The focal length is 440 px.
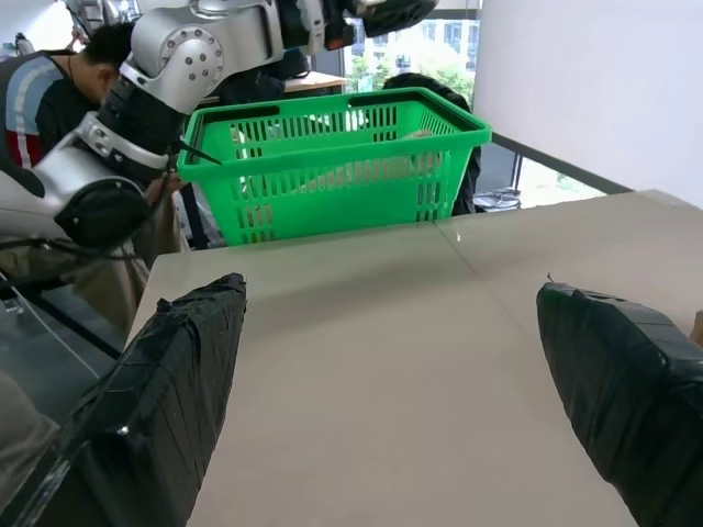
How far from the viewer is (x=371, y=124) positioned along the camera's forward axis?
0.794 meters

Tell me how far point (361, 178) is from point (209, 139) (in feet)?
1.030

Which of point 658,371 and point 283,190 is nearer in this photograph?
point 658,371

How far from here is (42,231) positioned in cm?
31.5

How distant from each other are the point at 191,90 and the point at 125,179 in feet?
0.280

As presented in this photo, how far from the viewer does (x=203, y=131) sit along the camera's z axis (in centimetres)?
70.7

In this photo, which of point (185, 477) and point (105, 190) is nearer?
point (185, 477)

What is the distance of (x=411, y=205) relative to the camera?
0.610 meters

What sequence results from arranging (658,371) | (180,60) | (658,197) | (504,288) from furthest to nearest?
1. (658,197)
2. (504,288)
3. (180,60)
4. (658,371)

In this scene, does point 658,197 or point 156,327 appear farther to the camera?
point 658,197

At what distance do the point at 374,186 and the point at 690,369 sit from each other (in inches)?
20.95

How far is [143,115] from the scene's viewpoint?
316mm

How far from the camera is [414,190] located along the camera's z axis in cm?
59.7

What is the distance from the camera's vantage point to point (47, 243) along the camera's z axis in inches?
12.65

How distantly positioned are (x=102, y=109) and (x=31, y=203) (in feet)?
0.283

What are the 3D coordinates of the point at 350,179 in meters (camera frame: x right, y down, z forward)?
(0.007, -0.109, 0.567)

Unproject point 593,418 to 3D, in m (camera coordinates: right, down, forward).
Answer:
(0.045, 0.028, 0.078)

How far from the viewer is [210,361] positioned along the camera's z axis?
0.255 feet

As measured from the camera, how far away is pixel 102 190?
0.320m

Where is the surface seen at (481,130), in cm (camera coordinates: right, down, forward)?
(17.5, -17.2, 55.7)

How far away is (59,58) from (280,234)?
0.760 metres

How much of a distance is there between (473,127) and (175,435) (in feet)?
1.945

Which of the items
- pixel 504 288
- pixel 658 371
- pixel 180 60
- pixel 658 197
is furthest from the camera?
pixel 658 197
